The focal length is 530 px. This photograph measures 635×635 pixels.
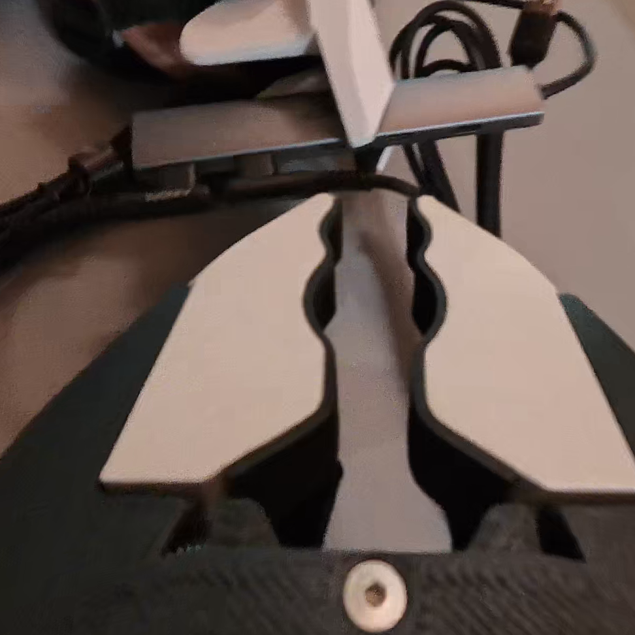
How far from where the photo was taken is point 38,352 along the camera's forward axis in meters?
0.181

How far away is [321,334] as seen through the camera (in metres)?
0.088

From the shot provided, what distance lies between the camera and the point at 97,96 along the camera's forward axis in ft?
0.713

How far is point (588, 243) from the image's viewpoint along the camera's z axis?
0.253 meters

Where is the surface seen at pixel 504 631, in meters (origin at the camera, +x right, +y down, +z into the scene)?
(0.018, 0.028, 0.052)

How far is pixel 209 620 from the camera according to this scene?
0.182ft

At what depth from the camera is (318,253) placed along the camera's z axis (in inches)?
4.12

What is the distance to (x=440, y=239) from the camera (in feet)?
0.349

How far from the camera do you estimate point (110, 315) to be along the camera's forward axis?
0.190 m

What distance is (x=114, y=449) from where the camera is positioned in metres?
0.075
